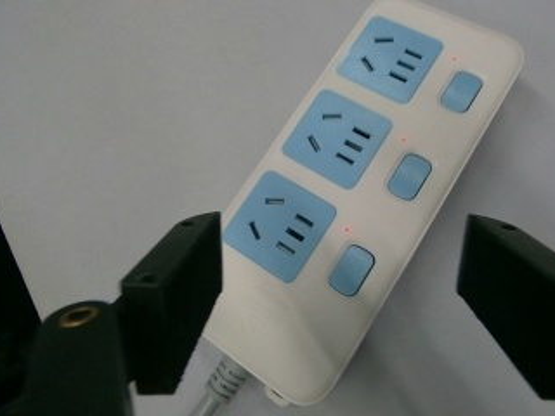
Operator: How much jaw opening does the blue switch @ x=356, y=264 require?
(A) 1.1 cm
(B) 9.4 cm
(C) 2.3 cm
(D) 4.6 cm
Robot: A
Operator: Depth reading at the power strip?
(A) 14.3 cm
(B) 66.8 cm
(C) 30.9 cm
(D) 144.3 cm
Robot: A
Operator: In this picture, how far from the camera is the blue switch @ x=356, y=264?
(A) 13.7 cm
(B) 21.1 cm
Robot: A
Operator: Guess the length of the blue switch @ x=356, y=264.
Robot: 1.8 cm.
